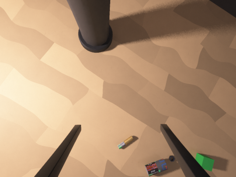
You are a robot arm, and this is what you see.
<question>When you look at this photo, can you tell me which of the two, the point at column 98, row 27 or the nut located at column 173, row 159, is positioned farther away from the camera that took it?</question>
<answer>nut located at column 173, row 159</answer>
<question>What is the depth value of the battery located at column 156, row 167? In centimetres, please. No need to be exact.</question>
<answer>36</answer>
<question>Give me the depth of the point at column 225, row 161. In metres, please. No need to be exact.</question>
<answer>0.40</answer>
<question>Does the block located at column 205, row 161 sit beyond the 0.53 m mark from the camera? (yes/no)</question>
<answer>no</answer>
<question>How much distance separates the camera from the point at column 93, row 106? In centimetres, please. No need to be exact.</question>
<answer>38</answer>
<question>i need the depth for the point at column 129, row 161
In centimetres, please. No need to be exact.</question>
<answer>38</answer>
